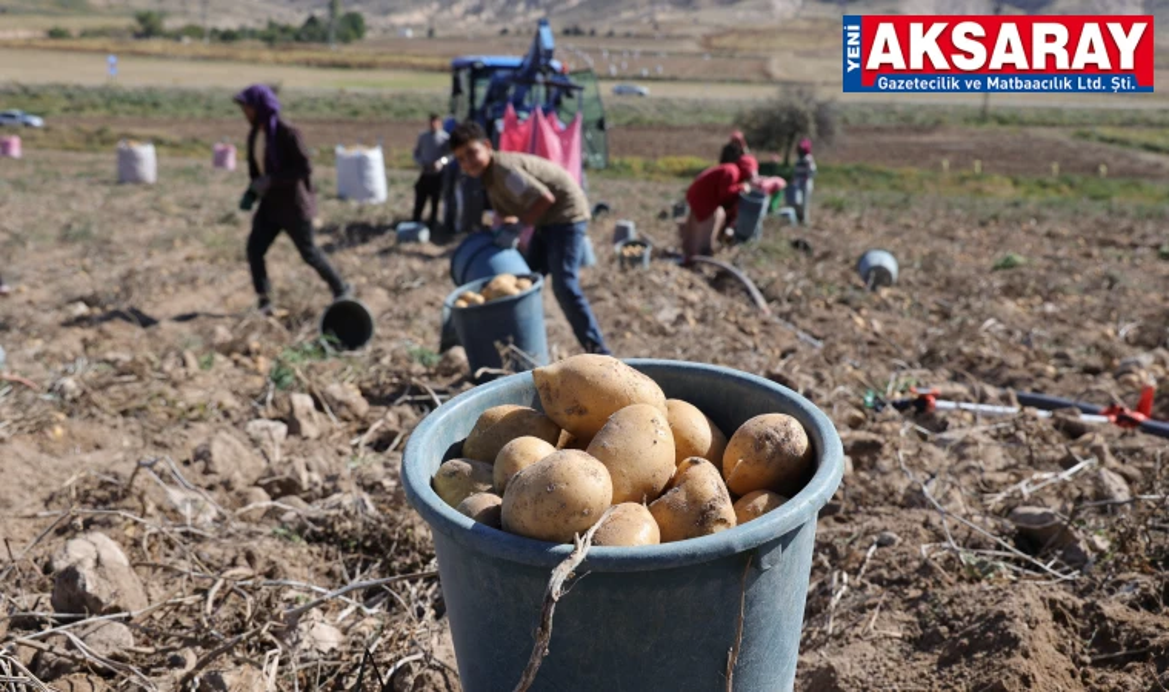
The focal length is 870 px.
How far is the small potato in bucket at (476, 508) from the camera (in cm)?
162.2
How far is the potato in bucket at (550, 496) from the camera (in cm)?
150.5
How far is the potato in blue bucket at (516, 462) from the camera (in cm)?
172.6
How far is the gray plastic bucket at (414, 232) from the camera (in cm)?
913.3
